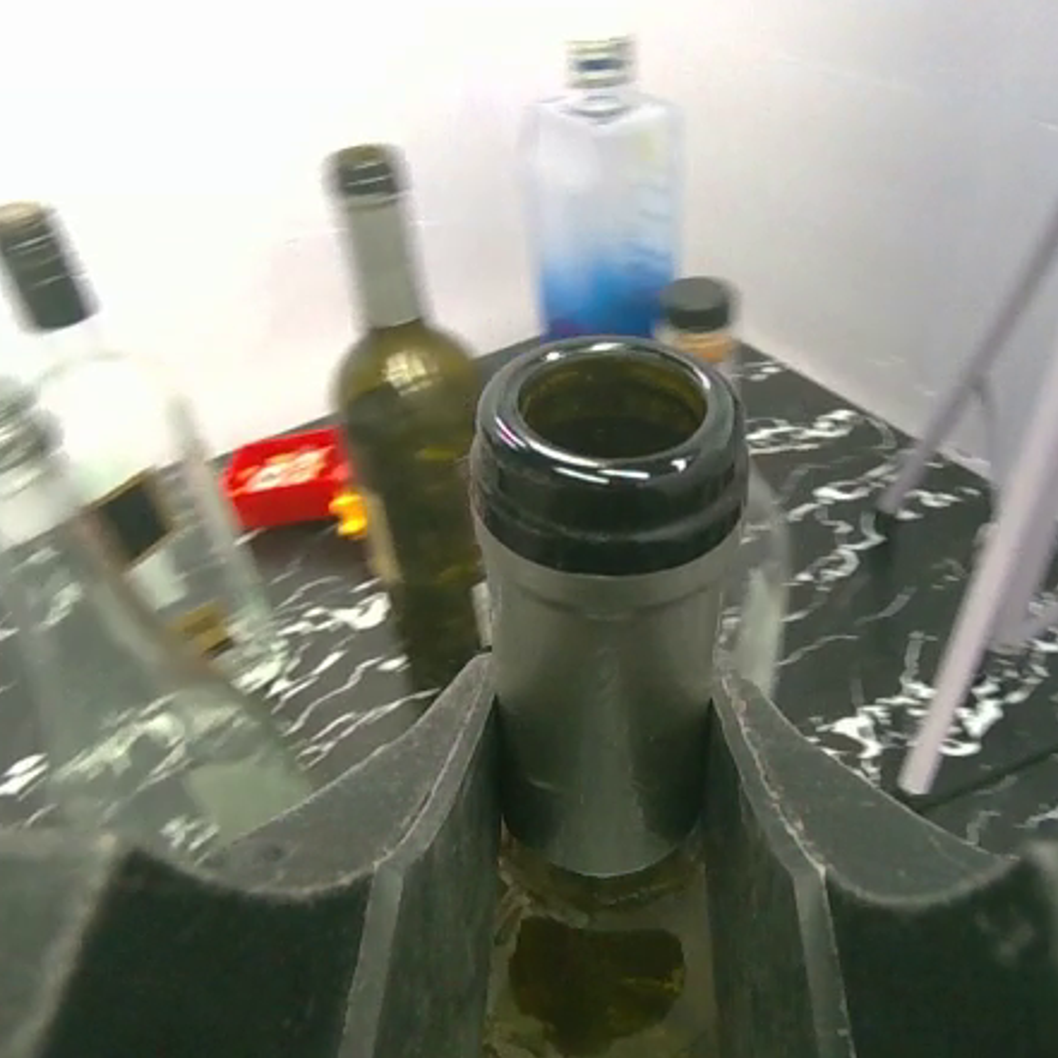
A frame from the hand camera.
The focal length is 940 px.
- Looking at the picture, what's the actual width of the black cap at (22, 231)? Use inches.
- ~1.1 inches
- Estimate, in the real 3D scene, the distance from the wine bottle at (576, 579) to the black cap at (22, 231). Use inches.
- ~15.5 inches
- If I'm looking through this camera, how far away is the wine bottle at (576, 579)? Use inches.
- ~3.6 inches
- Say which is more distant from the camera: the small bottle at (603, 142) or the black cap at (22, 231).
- The small bottle
